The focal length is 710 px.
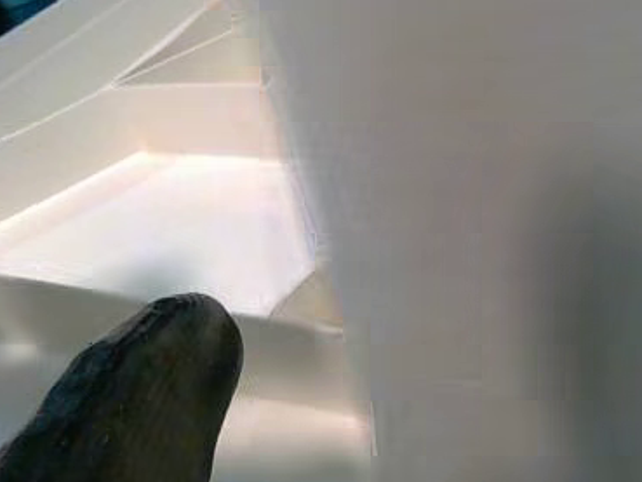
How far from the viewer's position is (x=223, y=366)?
0.09m

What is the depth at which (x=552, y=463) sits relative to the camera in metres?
0.06

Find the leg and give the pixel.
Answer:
(545,169)

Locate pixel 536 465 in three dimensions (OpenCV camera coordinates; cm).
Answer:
(1.9, 2.0, 6.3)

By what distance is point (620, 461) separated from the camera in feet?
0.21

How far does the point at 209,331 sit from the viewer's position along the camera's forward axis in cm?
9.0

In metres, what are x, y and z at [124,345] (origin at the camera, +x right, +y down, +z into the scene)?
(-0.021, 0.011, 0.079)

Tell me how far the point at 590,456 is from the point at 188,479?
0.04m

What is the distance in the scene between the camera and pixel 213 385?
87mm

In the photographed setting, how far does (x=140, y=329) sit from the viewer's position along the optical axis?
3.27 inches

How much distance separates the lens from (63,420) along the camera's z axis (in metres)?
0.07

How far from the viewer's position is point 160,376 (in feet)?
0.26
